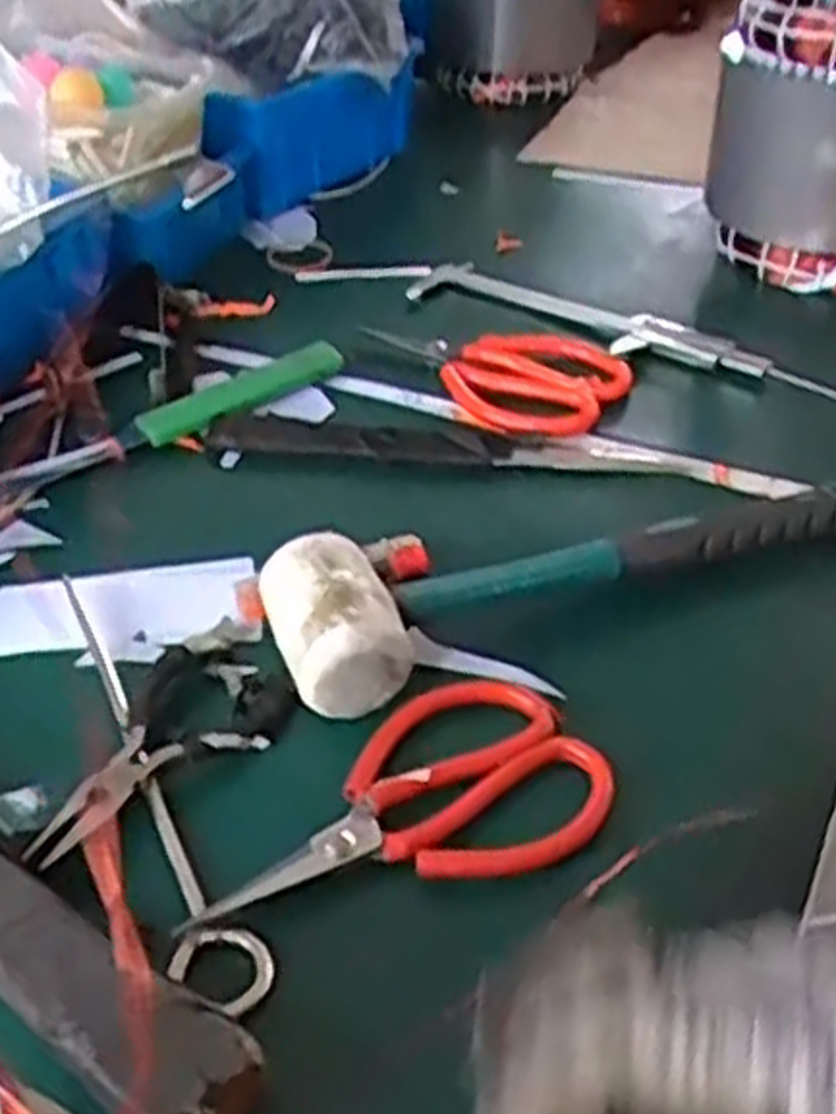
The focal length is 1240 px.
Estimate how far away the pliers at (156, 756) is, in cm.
48.0
